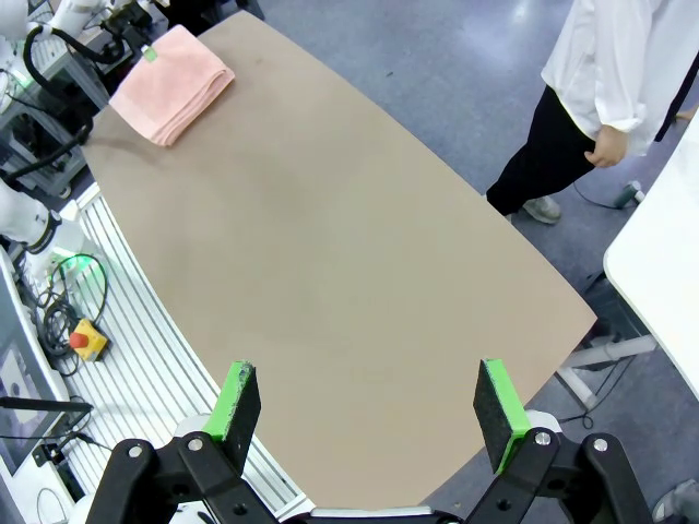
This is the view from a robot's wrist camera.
Prompt: What is the distance between the camera and the spot at (x=70, y=360)? Use a full sentence.
Response: The estimated depth of the spot at (x=70, y=360) from the camera is 82 centimeters.

Prompt: What is the distance between the camera and the spot at (x=398, y=225)? Use a full sentence.
Response: The estimated depth of the spot at (x=398, y=225) from the camera is 71 centimeters.

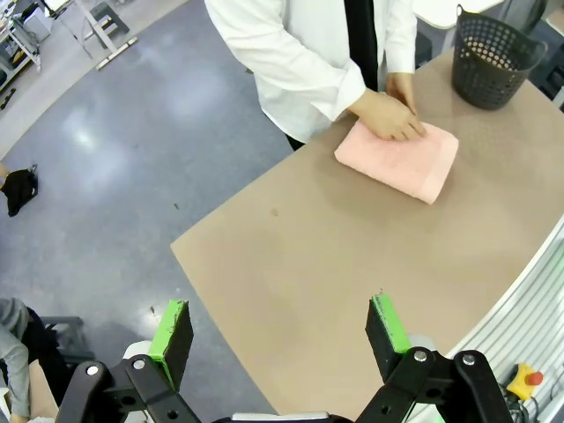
Prompt: What is the distance between the camera and the spot at (x=188, y=225)? Use a full sentence.
Response: The estimated depth of the spot at (x=188, y=225) from the camera is 178 centimeters.

Prompt: What is the distance between the camera and the spot at (x=533, y=214)? Use a full sentence.
Response: The estimated depth of the spot at (x=533, y=214) from the camera is 63 centimeters.

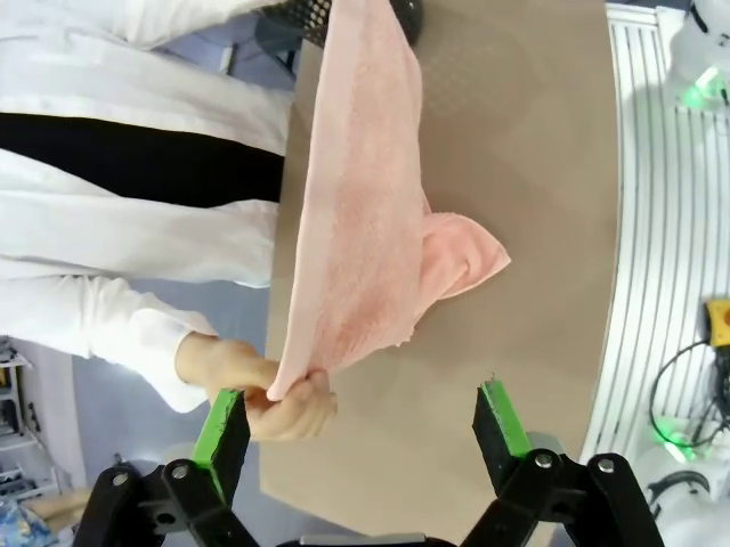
Prompt: What is the distance between the camera and the spot at (x=212, y=78)? Use a full sentence.
Response: The estimated depth of the spot at (x=212, y=78) from the camera is 61 centimeters.

Prompt: What is the distance between the camera and the spot at (x=603, y=427)? Use a full sentence.
Response: The estimated depth of the spot at (x=603, y=427) from the camera is 66 centimeters.

